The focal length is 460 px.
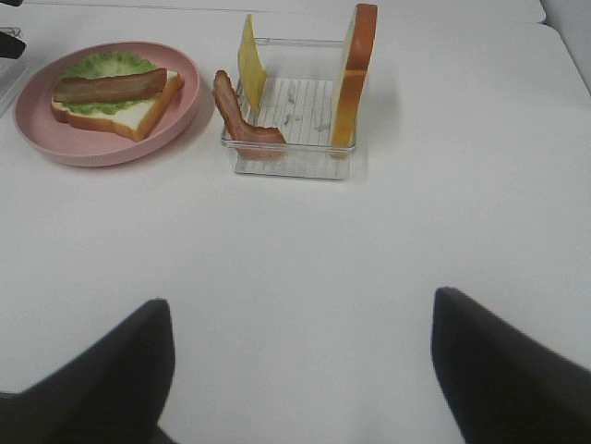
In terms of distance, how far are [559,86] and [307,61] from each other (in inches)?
12.07

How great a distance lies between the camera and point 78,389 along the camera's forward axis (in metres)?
0.08

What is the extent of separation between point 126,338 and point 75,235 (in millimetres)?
384

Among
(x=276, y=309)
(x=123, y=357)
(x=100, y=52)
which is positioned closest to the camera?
(x=123, y=357)

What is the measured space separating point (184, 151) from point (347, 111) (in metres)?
0.18

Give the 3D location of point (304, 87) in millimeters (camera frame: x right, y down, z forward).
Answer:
(11, -147, 575)

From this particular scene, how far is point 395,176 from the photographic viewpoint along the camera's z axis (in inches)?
18.77

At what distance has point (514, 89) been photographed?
565 mm

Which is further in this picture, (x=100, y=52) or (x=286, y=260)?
(x=100, y=52)

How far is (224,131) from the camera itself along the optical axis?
1.494 feet

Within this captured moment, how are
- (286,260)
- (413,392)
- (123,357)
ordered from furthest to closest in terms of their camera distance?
1. (286,260)
2. (413,392)
3. (123,357)

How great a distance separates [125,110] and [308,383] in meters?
0.35

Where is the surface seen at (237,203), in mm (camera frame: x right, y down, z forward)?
(-57, -2, 458)

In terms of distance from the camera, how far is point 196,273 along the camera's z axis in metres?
0.41

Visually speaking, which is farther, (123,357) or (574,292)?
(574,292)

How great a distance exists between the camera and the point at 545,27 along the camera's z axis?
2.134 ft

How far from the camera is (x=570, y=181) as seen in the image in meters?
0.47

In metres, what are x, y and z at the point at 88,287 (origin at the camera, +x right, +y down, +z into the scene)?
(-0.179, 0.071, 0.402)

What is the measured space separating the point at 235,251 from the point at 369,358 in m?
0.15

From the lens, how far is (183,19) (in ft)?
2.23

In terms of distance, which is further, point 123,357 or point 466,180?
point 466,180

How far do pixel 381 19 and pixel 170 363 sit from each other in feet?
2.15

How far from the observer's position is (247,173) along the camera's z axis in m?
0.48
